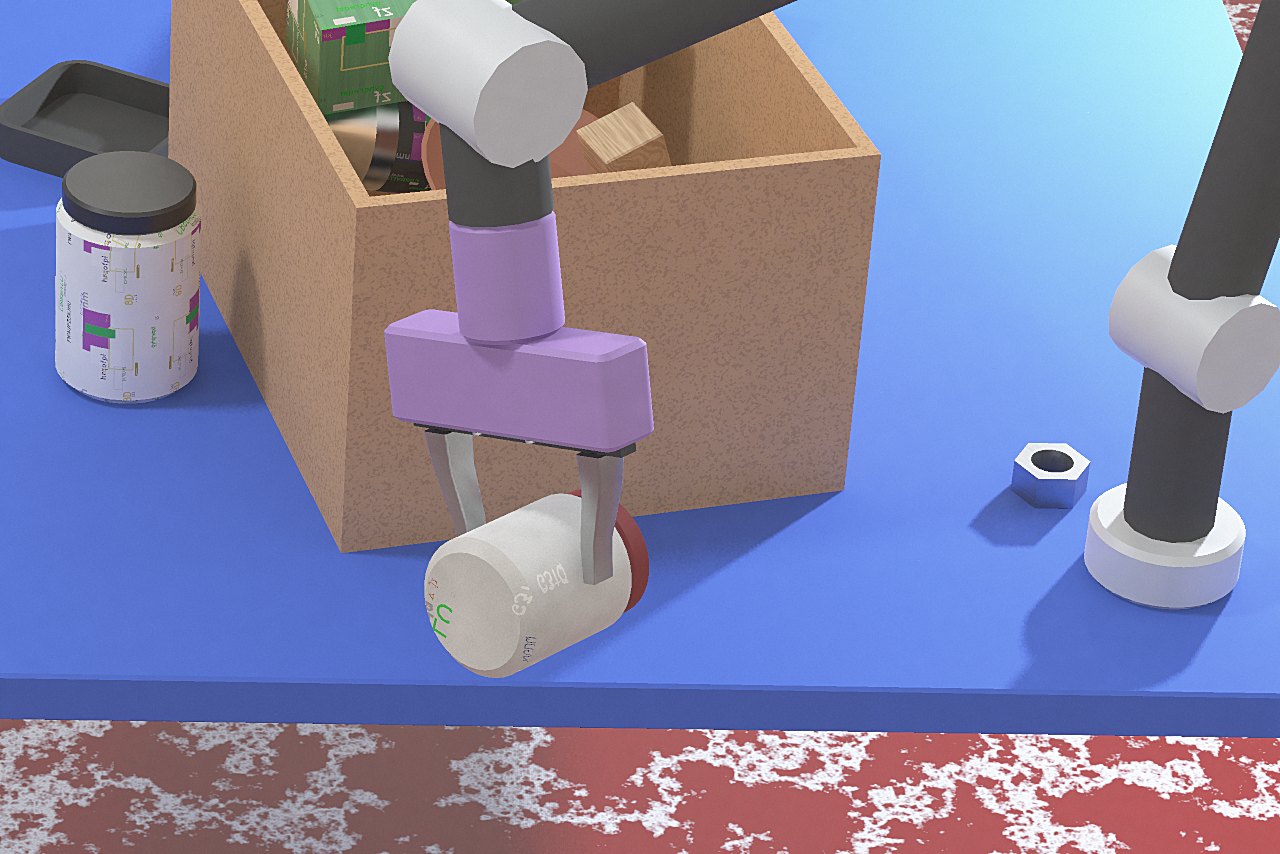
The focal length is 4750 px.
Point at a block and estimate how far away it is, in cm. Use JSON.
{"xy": [623, 142], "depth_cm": 277.3}
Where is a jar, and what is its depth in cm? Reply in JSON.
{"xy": [127, 277], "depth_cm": 270.6}
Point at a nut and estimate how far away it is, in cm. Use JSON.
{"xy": [1050, 475], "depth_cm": 272.4}
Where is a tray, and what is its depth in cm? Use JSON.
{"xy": [83, 116], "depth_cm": 304.3}
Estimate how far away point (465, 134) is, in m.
2.269
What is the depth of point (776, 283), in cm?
264.1
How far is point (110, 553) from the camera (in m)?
2.624
